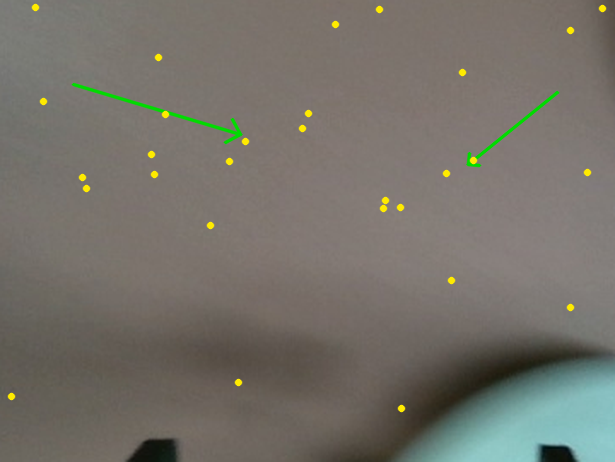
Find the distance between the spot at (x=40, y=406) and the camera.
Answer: 21.0 cm.
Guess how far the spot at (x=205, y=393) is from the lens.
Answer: 21.7 cm.
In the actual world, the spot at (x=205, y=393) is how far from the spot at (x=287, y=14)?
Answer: 12.3 cm.
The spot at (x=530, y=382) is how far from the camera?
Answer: 23.1 cm.
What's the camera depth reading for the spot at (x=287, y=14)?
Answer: 21.5 cm.
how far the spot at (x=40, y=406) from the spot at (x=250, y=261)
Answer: 7.5 cm.
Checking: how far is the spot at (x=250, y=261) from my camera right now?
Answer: 21.7 cm.
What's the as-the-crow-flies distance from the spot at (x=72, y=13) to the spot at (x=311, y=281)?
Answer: 10.8 cm.
